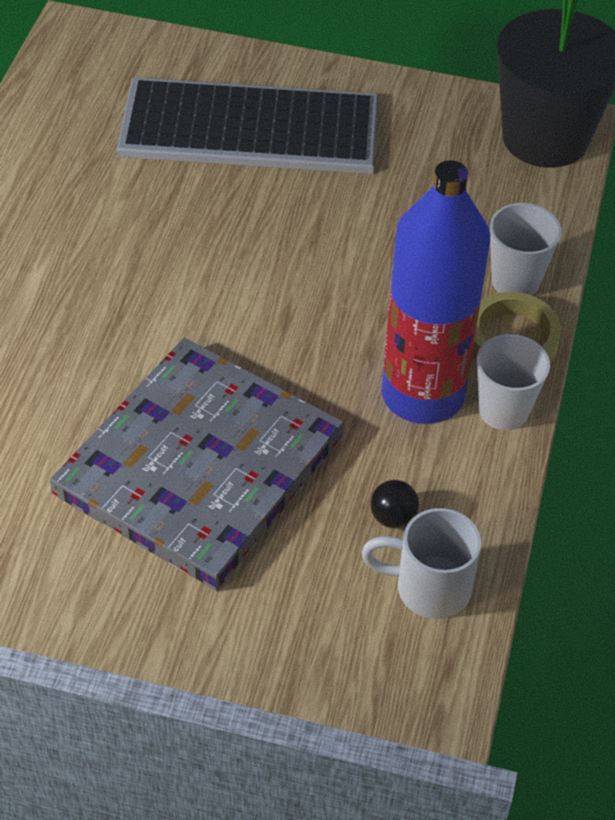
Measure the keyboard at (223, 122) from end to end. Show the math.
True span ~ 30.0 cm
Endpoints: (123, 116), (375, 133)
Span in the image = sqrt((375 - 123)**2 + (133 - 116)**2) = 253 px
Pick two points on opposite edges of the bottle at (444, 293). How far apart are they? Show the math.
True span ~ 8.6 cm
Endpoints: (391, 287), (480, 297)
Span in the image = sqrt((480 - 391)**2 + (297 - 287)**2) = 90 px
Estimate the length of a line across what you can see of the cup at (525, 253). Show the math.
True span ~ 9.7 cm
Endpoints: (525, 203), (525, 293)
Span in the image = 293 - 203 = 90 px
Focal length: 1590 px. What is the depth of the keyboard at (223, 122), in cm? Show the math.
Depth = focal length * true span / span in the image = 1590 * 30.0 / 253 = 188.5 cm
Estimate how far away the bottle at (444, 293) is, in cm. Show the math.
Depth = focal length * true span / span in the image = 1590 * 8.6 / 90 = 151.9 cm
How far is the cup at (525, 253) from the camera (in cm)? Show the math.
Depth = focal length * true span / span in the image = 1590 * 9.7 / 90 = 171.4 cm
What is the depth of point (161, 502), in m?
1.530
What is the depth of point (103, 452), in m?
1.566
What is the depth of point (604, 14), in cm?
312.5
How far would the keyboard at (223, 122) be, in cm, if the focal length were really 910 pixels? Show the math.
Depth = focal length * true span / span in the image = 910 * 30.0 / 253 = 107.9 cm
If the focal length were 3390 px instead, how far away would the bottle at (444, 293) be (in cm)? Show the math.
Depth = focal length * true span / span in the image = 3390 * 8.6 / 90 = 323.9 cm
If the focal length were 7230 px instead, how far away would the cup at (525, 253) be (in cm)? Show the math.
Depth = focal length * true span / span in the image = 7230 * 9.7 / 90 = 779.2 cm
